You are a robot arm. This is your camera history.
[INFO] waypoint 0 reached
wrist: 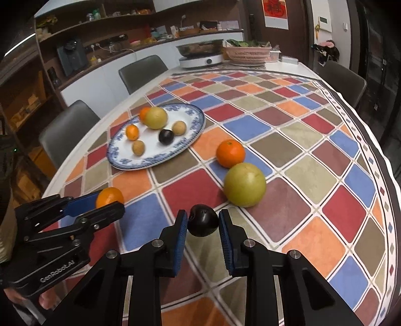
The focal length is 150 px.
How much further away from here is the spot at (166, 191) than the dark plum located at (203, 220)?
Approx. 9.2 centimetres
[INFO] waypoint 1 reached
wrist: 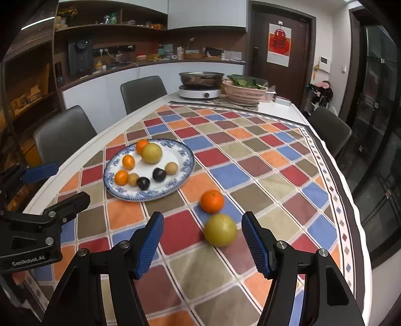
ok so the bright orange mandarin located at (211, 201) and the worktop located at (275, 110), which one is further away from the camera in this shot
The worktop
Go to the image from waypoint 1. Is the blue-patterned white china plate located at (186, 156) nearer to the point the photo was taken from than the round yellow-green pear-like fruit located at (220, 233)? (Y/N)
N
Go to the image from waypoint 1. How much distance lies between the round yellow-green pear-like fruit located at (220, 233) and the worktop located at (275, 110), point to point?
Approx. 78.5 centimetres
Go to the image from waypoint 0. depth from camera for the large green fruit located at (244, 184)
Approx. 15.0 centimetres
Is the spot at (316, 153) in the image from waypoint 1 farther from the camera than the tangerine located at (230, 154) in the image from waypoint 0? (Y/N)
Y
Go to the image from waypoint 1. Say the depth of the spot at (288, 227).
Approx. 23.1 centimetres
